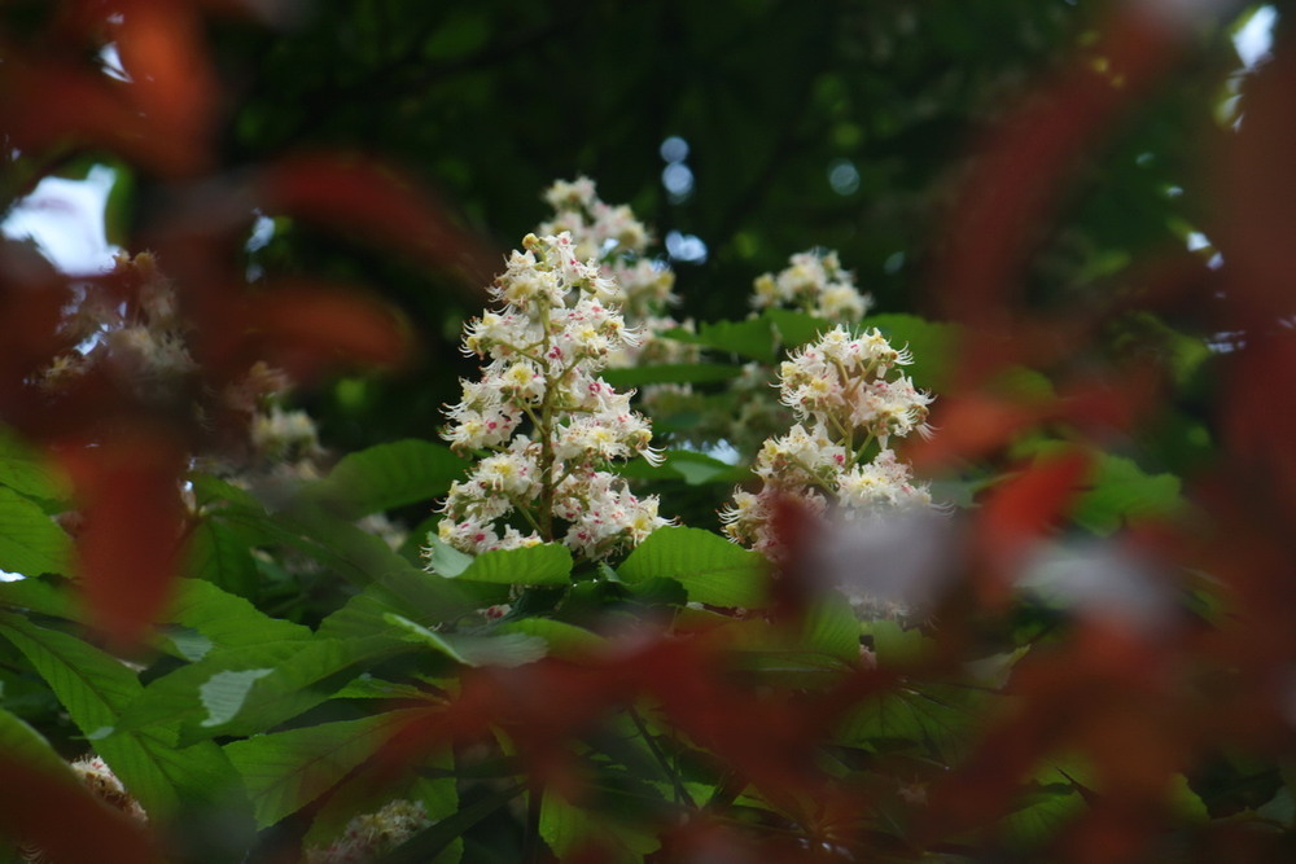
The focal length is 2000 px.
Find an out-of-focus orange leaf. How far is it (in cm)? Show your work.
Position in the image: (376, 211)
Endpoints: (270, 167), (498, 261)
Apparent span = √((498 − 270)² + (261 − 167)²) = 247 px
Actual span ≈ 7.7 cm
Depth = focal length × actual span ÷ apparent span = 2000 × 7.7 ÷ 247 = 62.3 cm
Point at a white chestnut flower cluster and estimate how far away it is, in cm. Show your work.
Position in the image: (548, 413)
Endpoints: (546, 540), (551, 237)
Apparent span = √((551 − 546)² + (540 − 237)²) = 303 px
Actual span ≈ 17.3 cm
Depth = focal length × actual span ÷ apparent span = 2000 × 17.3 ÷ 303 = 114.2 cm
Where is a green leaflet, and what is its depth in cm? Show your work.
Position in the image: (252, 685)
Endpoints: (119, 722), (407, 647)
Apparent span = √((407 − 119)² + (722 − 647)²) = 298 px
Actual span ≈ 13.1 cm
Depth = focal length × actual span ÷ apparent span = 2000 × 13.1 ÷ 298 = 87.9 cm
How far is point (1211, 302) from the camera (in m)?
0.61
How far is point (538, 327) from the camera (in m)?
1.16
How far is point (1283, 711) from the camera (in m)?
0.62
